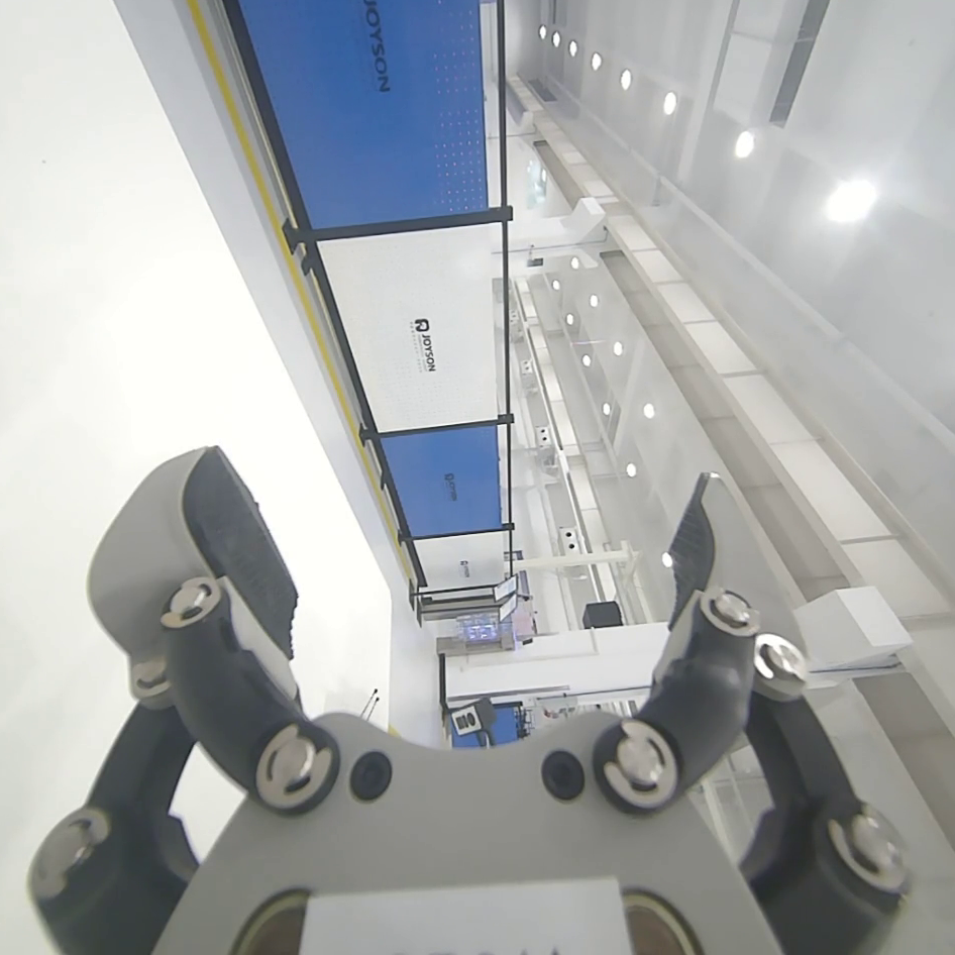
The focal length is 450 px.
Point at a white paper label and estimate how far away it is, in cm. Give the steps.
Location: (552, 916)
Edges: (306, 916), (623, 916)
Size in the image = 623 − 306 = 317 px
True size ≈ 3.4 cm
Distance = focal length × true size ÷ size in the image = 450 × 3.4 ÷ 317 = 4.8 cm
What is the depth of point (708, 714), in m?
0.07
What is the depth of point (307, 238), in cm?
216.3
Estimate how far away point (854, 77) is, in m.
3.10
